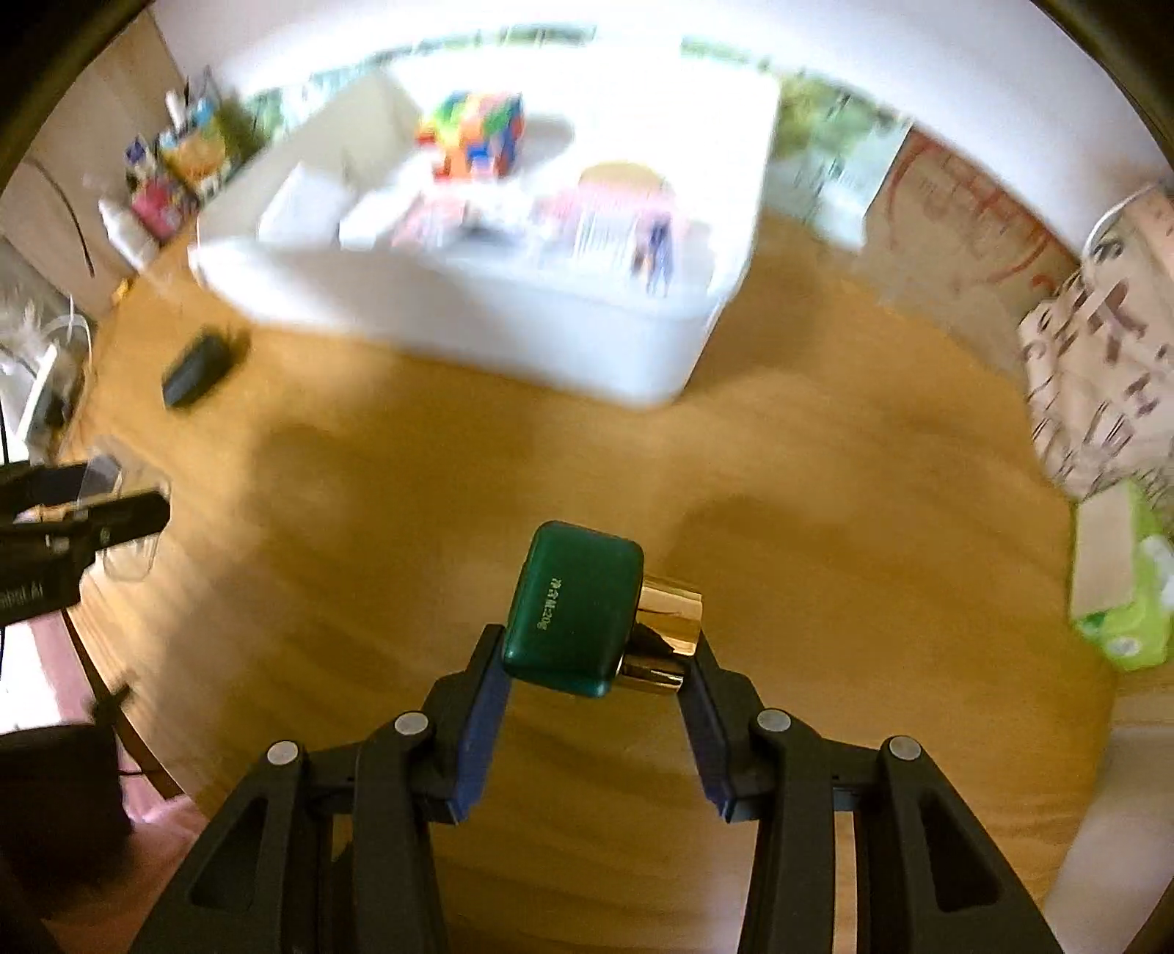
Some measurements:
Tell me if the gold cap would slide into a 2.6 centimeters opening without touching the sides.
(A) No
(B) Yes
B
How far away does the gold cap sit from the point where this was shot?
(A) 10 centimeters
(B) 19 centimeters
A
